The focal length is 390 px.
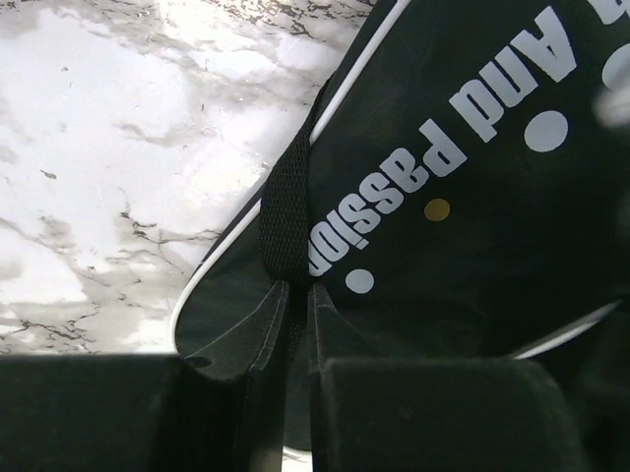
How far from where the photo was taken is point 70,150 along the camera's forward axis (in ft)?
0.507

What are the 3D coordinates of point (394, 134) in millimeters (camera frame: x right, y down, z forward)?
(25, -34, 124)

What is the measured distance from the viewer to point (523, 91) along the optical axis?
0.114m

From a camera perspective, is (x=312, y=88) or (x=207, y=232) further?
(x=207, y=232)

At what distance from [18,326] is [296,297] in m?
0.160

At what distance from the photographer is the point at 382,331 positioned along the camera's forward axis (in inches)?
6.10

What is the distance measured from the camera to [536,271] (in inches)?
5.40

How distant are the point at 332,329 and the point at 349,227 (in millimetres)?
51

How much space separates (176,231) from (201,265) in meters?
0.019

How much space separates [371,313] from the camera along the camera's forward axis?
0.152m

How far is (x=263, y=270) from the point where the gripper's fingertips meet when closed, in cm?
2.0

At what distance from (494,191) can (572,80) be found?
38mm

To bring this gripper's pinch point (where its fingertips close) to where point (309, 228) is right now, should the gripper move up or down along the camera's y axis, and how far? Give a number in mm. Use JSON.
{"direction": "up", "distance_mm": 23}

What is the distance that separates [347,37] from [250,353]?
111 millimetres

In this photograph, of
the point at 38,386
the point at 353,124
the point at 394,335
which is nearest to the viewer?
the point at 38,386

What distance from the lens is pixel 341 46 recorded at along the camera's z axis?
0.135m

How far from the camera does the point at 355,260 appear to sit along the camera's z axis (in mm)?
143

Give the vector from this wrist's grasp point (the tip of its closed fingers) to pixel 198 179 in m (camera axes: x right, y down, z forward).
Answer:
(-0.043, -0.044, 0.010)

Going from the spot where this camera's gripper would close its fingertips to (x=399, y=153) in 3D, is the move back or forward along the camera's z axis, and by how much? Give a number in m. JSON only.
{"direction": "back", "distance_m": 0.023}

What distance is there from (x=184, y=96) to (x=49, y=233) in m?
0.092

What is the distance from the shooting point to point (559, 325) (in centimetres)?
14.4

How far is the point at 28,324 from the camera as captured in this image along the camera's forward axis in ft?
0.653

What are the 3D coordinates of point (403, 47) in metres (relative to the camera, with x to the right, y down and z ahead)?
(0.026, -0.058, 0.116)

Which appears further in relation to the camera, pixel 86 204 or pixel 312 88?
pixel 86 204

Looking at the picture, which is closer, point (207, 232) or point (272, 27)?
point (272, 27)

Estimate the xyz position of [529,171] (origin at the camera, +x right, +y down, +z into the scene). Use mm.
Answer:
(69, -23, 125)

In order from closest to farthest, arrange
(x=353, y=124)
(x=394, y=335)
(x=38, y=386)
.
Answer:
(x=38, y=386) → (x=353, y=124) → (x=394, y=335)
